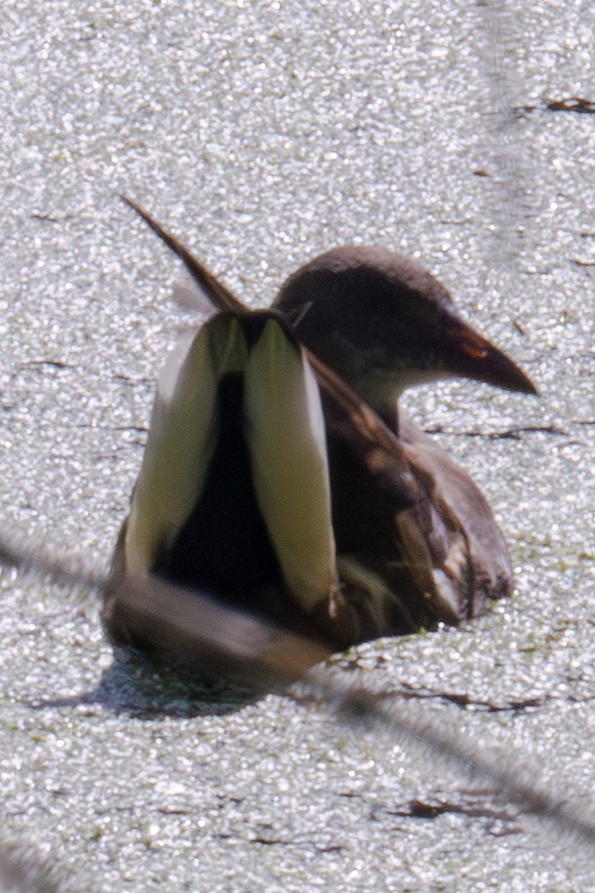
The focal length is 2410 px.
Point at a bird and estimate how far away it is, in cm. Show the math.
Position in the image: (317, 460)
Edges: (282, 624), (364, 250)
Span in the image = sqrt((364 - 282)^2 + (624 - 250)^2) = 383 px
True span ≈ 9.8 cm
Distance from the camera = focal length * true span / span in the image = 2410 * 9.8 / 383 = 61.7 cm
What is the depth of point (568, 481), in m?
0.715
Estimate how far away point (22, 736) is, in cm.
59.0
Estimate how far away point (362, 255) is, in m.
0.663
